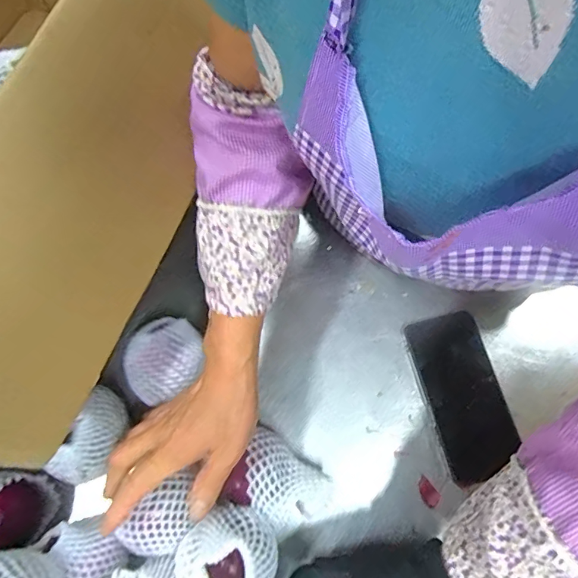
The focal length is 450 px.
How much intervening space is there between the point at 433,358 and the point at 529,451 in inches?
5.95

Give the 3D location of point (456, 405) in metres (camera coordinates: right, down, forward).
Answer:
(0.176, 0.122, 0.471)

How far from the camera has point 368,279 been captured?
0.52 m

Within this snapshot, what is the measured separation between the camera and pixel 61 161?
12.02 inches

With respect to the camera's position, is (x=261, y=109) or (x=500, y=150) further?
(x=261, y=109)

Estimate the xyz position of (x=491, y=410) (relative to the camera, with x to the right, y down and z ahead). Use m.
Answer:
(0.211, 0.126, 0.470)

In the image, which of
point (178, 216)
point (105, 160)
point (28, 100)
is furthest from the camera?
point (178, 216)

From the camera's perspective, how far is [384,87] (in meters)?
0.21

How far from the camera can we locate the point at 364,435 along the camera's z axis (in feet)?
1.55

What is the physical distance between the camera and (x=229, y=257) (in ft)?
1.17

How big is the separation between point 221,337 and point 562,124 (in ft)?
0.89

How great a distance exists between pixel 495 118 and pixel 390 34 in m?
0.06

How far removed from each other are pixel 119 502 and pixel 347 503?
0.21 m

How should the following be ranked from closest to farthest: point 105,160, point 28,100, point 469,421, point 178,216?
point 28,100 < point 105,160 < point 178,216 < point 469,421

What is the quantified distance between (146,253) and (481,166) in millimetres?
255

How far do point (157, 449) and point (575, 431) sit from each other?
1.007 ft

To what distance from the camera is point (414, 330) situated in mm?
499

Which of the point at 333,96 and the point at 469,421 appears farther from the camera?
the point at 469,421

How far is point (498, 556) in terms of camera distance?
1.028ft

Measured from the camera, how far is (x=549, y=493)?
307mm

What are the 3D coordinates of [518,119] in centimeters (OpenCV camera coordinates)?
(9.7, -7.2, 19.1)

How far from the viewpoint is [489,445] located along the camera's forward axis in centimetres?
45.9

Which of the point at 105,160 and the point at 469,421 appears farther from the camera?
the point at 469,421
